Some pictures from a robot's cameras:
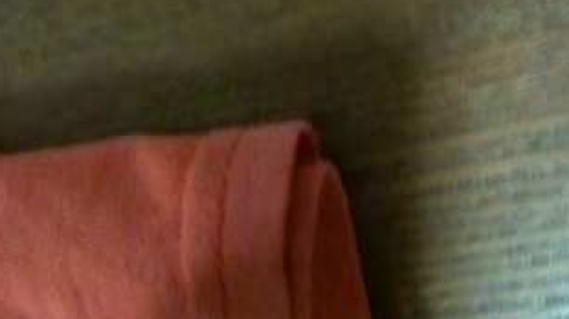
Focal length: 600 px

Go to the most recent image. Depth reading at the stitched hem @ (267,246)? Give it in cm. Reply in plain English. I'd estimate 8.5 centimeters.
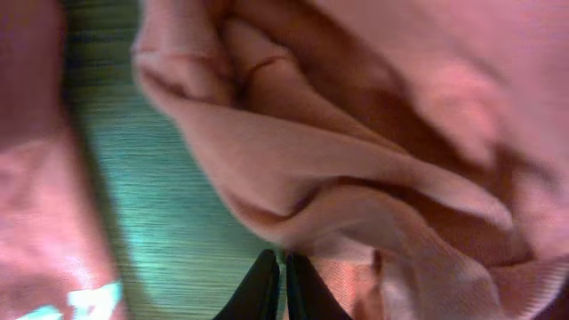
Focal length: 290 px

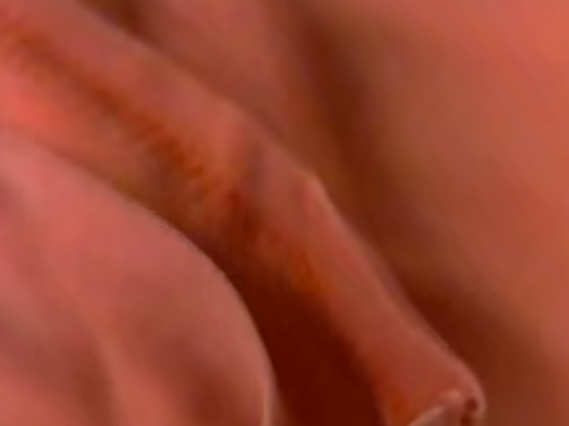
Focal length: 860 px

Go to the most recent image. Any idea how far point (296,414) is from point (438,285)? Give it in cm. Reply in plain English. About 3.5 centimeters apart.
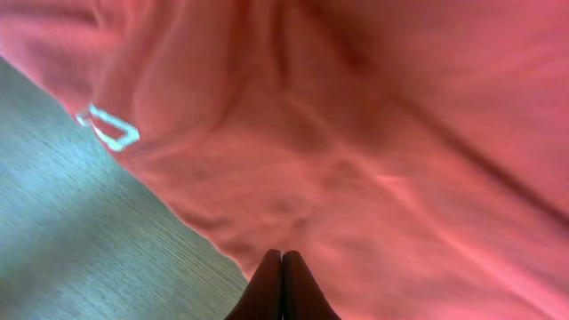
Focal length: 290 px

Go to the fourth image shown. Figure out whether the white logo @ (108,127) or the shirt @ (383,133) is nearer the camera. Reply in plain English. The shirt, I think.
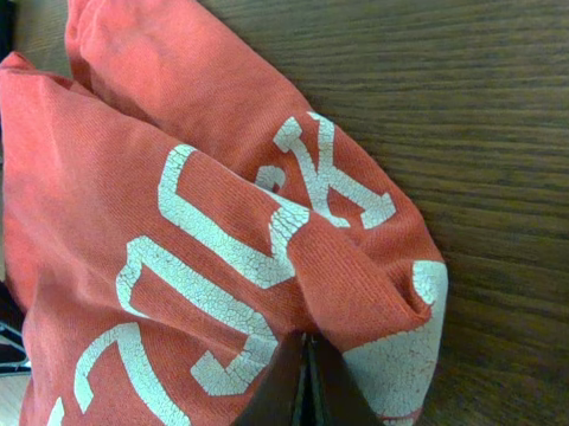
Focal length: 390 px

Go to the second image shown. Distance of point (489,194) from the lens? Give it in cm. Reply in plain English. Looks like 8.2 centimeters.
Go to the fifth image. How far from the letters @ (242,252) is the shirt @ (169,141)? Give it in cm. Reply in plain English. approx 4.7 centimeters
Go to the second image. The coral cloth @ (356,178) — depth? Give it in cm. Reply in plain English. I'd say 8.3 centimeters.
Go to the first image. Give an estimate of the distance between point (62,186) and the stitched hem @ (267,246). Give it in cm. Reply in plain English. approx 3.5 centimeters
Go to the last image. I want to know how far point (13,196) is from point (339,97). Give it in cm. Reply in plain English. Approximately 16.5 centimeters.
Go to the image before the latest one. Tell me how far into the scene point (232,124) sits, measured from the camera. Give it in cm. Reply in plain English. It's about 15.5 centimeters away.
